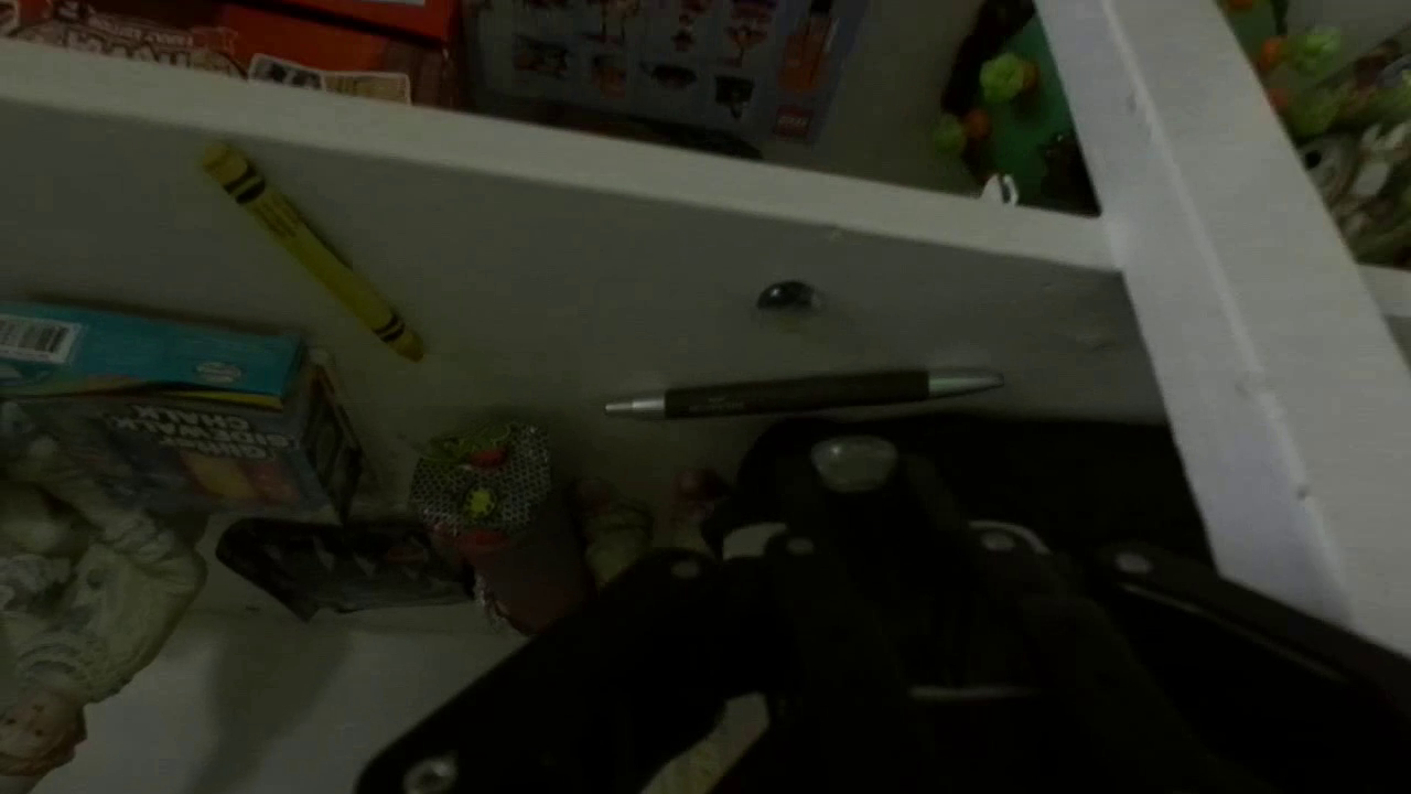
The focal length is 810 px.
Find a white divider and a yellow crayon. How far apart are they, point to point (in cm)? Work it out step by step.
White divider: pixel (1235, 309), depth ≈ 18.9 cm
Yellow crayon: pixel (313, 256), depth ≈ 22.4 cm
Gap in the image plane ≈ 23.3 cm
Depth gap = 22.4 − 18.9 = 3.5 cm
Total distance = √(gap in the image plane² + depth gap²) = √(23.3² + 3.5²) = 23.6 cm
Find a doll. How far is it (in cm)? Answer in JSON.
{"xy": [94, 585], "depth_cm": 32.9}
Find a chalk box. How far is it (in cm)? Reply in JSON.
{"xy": [187, 442], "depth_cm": 26.4}
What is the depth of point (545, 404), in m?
0.30
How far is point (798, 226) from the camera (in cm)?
22.0
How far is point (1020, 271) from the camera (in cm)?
23.3
